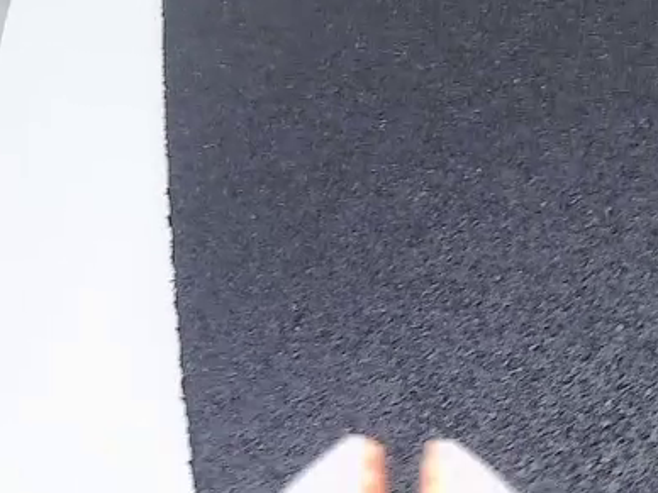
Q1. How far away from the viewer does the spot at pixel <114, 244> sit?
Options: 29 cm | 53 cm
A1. 53 cm

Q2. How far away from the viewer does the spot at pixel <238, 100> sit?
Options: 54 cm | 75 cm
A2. 54 cm

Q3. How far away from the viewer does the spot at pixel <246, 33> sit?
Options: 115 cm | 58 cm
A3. 58 cm

